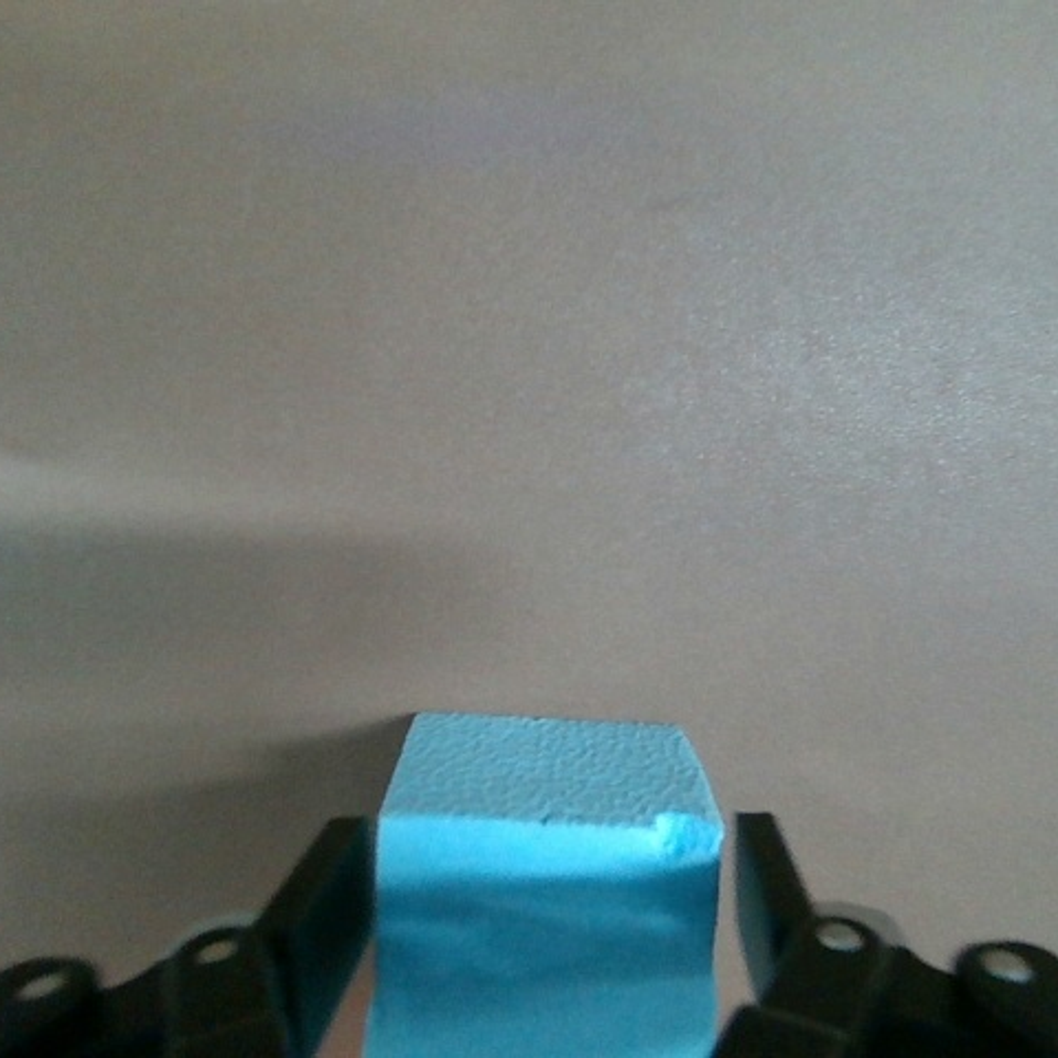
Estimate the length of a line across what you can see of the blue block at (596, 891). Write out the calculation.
Physical size ≈ 5.7 cm
Edge pixels: (378, 884), (715, 896)
Apparent size = √((715 − 378)² + (896 − 884)²) = 337 px
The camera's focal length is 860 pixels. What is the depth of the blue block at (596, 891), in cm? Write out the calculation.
Distance = focal length × physical size / apparent size = 860 × 5.7 / 337 = 14.5 cm
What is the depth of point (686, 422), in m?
0.187
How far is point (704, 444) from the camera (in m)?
0.188
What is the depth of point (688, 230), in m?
0.184
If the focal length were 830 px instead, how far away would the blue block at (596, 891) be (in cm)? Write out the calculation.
Distance = focal length × physical size / apparent size = 830 × 5.7 / 337 = 14.0 cm
